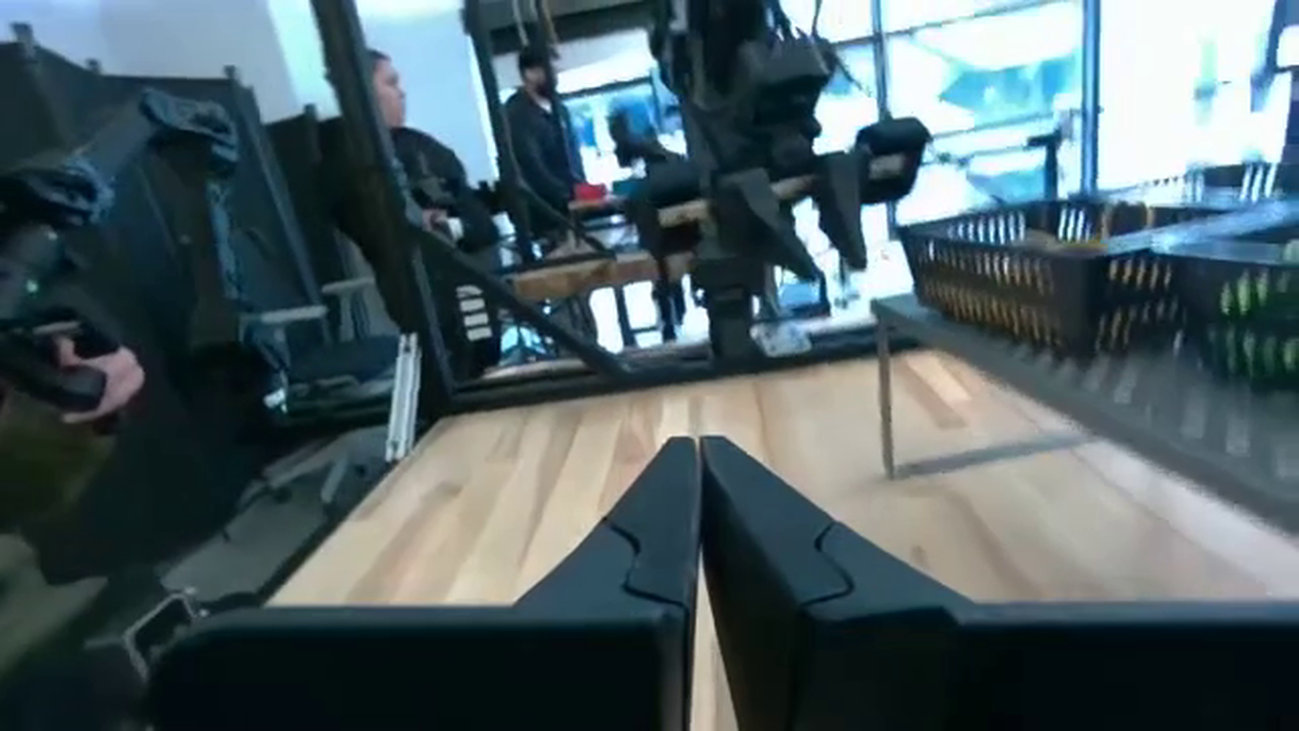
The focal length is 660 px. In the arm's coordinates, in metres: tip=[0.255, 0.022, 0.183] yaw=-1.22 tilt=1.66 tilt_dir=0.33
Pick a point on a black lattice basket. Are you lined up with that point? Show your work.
Black lattice basket: at (1040, 271)
Where the gripper would land, going straight down: below the picture
Offset right in the picture ≈ 0.163 m
Offset up in the picture ≈ 0.194 m
Picture right, in the arm's axes = (cos(yaw), sin(yaw)) = (cos(-1.22), sin(-1.22)) = (0.344, -0.939)
Picture up, in the arm's axes = (-sin(yaw), cos(yaw)) = (0.939, 0.344)
Move = offset right · picture right + offset up · picture up = 0.163 · (0.344, -0.939) + 0.194 · (0.939, 0.344) = (0.238, -0.086) m
New position = tip + move = (0.255, 0.022) + (0.238, -0.086) = (0.493, -0.064) m
Distance to move = √(0.238² + (-0.086)²) = 0.253 m
Lined up (within 0.02 m)? 0.253 ≥ 0.02, so no
